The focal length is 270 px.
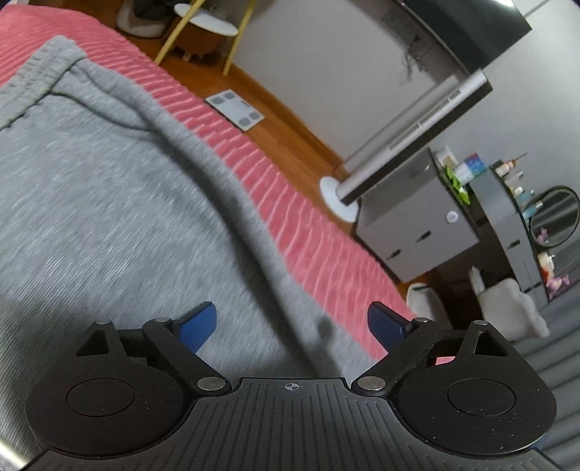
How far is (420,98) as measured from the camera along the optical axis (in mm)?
1149

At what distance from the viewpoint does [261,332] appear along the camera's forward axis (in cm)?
15.8

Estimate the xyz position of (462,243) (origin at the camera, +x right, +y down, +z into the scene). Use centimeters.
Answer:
(80.7, -1.2, 111.3)

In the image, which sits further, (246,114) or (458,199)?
(246,114)

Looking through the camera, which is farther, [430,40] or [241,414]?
[430,40]

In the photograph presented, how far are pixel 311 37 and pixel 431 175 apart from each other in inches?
36.07

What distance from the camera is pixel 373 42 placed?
3.423ft

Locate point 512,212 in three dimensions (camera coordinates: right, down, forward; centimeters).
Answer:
(100.2, -15.3, 93.8)

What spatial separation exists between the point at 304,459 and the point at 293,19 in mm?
1580

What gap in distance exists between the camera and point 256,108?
1.425 m

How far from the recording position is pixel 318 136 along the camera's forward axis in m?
1.485

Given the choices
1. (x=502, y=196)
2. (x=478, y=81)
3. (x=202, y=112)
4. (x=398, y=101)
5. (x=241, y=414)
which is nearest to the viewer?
(x=241, y=414)

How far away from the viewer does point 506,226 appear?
0.977 metres

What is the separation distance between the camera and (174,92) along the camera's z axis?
0.752 feet

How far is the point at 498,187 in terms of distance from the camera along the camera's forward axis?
3.282 feet

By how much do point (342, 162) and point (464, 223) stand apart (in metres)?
0.781

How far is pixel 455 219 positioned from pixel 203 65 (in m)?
1.633

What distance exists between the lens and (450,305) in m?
1.585

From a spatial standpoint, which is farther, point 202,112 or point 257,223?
point 202,112

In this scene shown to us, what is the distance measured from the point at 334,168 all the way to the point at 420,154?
0.524 metres

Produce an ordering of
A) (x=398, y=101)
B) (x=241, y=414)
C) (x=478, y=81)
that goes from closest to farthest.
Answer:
1. (x=241, y=414)
2. (x=478, y=81)
3. (x=398, y=101)

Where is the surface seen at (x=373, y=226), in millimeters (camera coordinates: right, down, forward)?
(379, -90, 1229)

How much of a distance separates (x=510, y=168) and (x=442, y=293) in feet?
2.943
